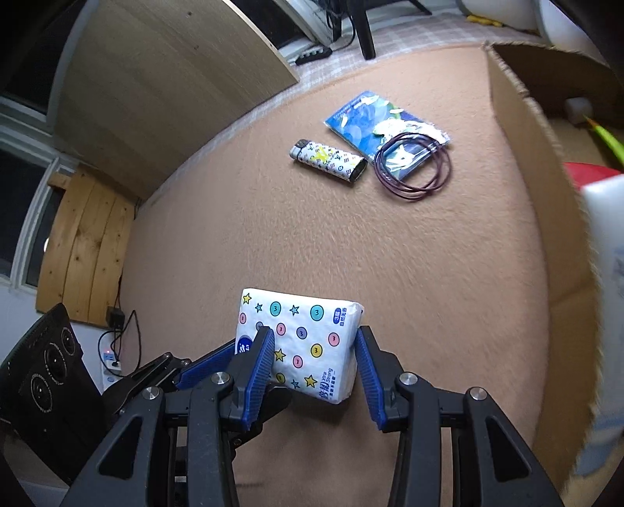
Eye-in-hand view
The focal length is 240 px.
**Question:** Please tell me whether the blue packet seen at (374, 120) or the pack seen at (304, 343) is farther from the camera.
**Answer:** The blue packet

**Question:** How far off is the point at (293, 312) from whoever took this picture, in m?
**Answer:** 0.13 metres

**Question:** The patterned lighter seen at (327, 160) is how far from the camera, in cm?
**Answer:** 18 centimetres

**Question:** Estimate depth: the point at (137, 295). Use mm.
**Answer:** 405 millimetres

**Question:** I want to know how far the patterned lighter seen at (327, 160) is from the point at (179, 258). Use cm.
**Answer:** 25 centimetres

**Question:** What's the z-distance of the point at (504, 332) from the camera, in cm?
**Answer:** 10 centimetres

